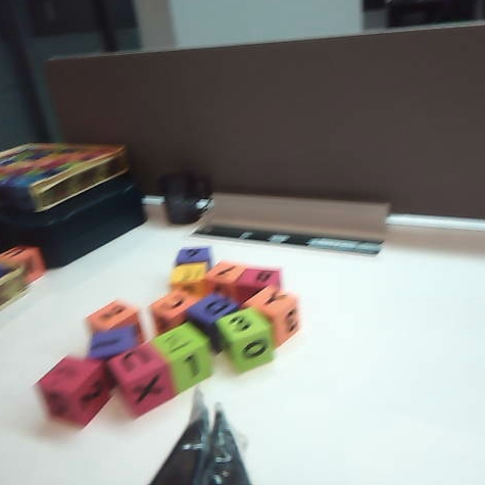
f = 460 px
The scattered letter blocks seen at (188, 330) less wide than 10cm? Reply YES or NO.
YES
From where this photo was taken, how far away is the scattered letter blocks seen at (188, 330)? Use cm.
Maybe 55.5cm.
